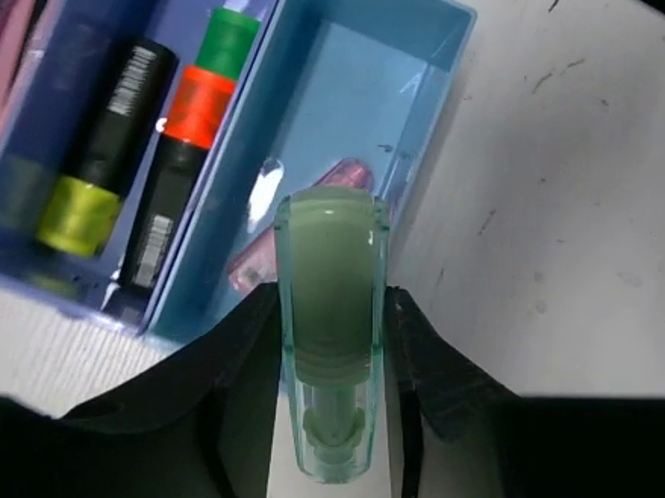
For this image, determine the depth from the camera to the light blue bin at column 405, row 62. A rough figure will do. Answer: 296 mm
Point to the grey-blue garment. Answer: I can't spot any grey-blue garment.
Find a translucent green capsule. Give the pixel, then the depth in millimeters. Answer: column 332, row 274, 136 mm
